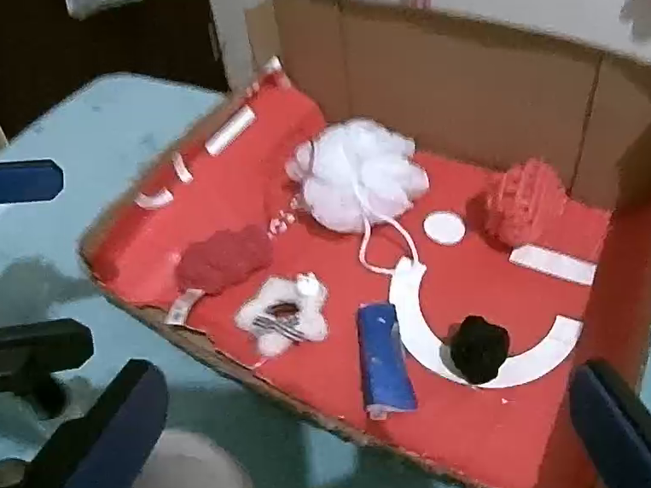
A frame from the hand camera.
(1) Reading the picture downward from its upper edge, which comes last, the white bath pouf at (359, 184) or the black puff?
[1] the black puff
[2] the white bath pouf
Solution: 1
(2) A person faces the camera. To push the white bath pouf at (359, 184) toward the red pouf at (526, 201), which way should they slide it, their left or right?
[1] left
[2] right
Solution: 1
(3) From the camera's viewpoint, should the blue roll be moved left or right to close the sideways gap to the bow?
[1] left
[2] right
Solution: 1
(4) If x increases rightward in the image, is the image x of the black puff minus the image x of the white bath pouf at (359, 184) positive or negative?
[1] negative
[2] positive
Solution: 2
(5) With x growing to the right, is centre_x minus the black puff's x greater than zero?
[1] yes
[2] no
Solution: 2
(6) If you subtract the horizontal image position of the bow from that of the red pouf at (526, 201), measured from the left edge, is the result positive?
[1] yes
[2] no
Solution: 1
